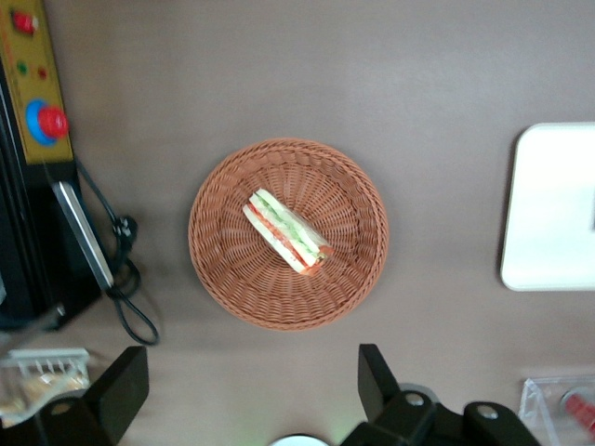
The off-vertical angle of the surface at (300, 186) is 86 degrees.
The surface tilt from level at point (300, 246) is 36 degrees.
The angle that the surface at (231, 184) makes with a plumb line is 30 degrees.
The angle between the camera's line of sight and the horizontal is 77 degrees.
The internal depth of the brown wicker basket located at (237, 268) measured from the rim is 2 inches.
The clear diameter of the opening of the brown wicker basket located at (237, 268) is 11 inches.
